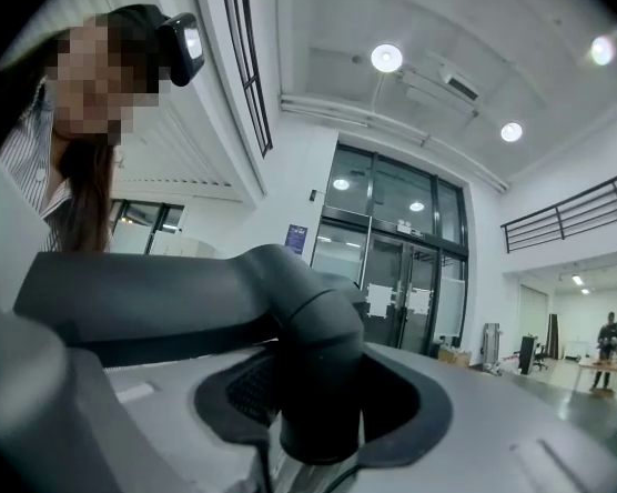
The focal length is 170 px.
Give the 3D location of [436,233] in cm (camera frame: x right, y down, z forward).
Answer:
(288.6, -34.0, 318.1)

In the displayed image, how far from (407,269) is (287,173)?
9.560ft

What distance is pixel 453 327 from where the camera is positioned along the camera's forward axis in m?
2.631

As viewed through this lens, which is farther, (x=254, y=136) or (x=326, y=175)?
(x=326, y=175)

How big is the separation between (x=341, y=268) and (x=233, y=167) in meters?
2.290

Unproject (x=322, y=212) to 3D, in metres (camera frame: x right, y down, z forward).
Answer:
(0.252, -0.630, 3.071)

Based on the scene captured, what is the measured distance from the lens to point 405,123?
3.070m

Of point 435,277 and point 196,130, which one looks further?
point 435,277

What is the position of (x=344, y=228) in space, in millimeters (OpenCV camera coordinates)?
(687, -357, 3148)

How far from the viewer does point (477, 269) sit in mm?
2613

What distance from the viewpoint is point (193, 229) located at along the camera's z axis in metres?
2.708

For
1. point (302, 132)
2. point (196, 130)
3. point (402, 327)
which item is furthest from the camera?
point (302, 132)

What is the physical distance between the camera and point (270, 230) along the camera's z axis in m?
2.712

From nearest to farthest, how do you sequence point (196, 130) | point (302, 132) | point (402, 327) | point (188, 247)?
point (196, 130)
point (188, 247)
point (402, 327)
point (302, 132)

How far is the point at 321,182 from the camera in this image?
294.6 cm

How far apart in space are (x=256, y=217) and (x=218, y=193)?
2.882ft

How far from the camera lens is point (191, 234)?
2.682 metres

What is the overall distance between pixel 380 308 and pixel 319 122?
4070mm

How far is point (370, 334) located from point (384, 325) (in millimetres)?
318

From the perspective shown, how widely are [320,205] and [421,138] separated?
289.0 centimetres

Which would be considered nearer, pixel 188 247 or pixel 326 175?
pixel 188 247

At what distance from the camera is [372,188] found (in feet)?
11.053

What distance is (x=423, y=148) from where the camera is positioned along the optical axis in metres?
3.192
